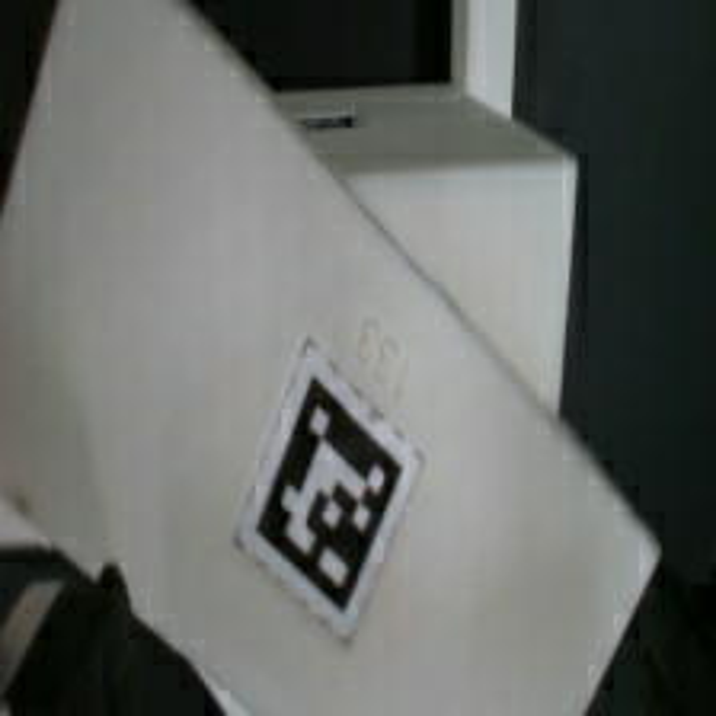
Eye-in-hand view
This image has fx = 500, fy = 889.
1. whether the spot at (410, 209) is farther from the viewer than the spot at (270, 535)
[a] No
[b] Yes
b
2. How far away does the spot at (23, 426) sit from the point where this was shot?
[a] 8.9 centimeters
[b] 16.6 centimeters
a
3. The spot at (318, 583) — depth?
[a] 2.0 centimeters
[b] 9.8 centimeters
[c] 5.8 centimeters
[d] 3.5 centimeters
b
4. Can you measure the spot at (23, 426) to the spot at (270, 535)?
[a] 3.0 centimeters
[b] 4.4 centimeters
b
5. Find the distance between the spot at (567, 439) and the spot at (129, 231).
[a] 8.2 centimeters
[b] 28.9 centimeters
[c] 15.4 centimeters
a
6. please estimate depth for the spot at (129, 231)
[a] 8.5 centimeters
[b] 17.0 centimeters
a
